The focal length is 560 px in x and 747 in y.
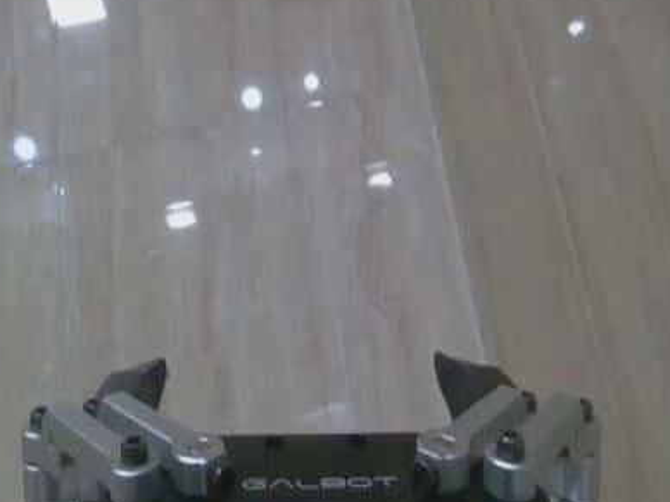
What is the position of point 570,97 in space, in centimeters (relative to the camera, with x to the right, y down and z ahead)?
(17.0, -8.4, 42.0)

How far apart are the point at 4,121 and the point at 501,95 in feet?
1.817

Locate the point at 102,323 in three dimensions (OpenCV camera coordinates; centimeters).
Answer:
(-24.9, 5.8, 58.3)

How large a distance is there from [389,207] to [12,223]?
428 millimetres

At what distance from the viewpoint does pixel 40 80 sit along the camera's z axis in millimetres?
638

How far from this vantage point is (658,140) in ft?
1.099

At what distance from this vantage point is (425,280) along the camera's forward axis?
0.666 m

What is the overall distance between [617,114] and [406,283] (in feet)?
1.056

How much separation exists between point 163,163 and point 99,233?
94 mm

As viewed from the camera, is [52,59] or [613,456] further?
[52,59]

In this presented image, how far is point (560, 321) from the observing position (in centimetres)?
48.1

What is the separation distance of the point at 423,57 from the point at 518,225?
9.52 inches

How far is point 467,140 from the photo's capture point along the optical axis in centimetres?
63.9

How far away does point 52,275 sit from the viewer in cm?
58.3

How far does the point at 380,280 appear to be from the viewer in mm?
656

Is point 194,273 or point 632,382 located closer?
point 632,382

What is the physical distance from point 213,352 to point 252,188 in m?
0.147

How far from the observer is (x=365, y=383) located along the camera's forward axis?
0.632 meters

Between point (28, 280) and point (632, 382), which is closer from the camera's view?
point (632, 382)

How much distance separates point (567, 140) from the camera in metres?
0.434

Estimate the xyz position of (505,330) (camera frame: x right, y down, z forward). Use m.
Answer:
(0.171, 0.059, 0.594)
